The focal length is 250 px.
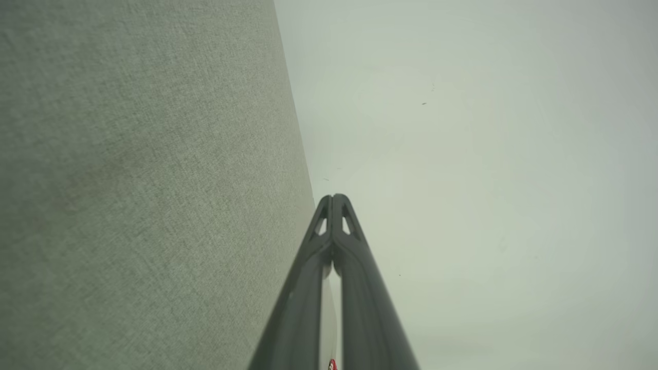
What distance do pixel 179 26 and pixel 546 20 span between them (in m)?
0.560

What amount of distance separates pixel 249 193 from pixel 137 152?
127 millimetres

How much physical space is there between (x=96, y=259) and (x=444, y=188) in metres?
0.574

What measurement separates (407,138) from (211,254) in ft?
1.457

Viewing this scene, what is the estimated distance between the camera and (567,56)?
41.5 centimetres

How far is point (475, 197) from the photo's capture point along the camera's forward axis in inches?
21.73

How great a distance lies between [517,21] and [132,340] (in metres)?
0.641

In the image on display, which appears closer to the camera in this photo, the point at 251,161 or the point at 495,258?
the point at 251,161

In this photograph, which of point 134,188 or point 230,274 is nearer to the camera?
point 134,188

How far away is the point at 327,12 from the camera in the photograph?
45.7cm

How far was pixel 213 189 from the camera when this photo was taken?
0.201 meters

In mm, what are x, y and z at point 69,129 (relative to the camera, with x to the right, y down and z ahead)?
(-120, -30, 107)

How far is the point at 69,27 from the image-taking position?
0.107 metres

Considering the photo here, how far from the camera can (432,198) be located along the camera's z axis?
22.27 inches

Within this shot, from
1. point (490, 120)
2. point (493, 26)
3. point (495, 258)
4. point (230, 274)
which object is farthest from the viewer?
point (495, 258)

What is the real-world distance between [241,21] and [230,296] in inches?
11.49

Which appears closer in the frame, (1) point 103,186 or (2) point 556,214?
(1) point 103,186

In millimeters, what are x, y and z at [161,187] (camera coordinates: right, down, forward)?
(-106, -5, 153)

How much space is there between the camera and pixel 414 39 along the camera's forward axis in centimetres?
44.4

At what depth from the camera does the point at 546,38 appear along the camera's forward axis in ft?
1.344

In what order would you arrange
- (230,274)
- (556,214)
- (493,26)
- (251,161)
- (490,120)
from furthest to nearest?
(556,214) > (490,120) > (493,26) > (251,161) > (230,274)

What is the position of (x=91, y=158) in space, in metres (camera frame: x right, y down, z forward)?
(-0.117, -0.018, 0.116)

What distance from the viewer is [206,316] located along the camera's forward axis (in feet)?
0.610
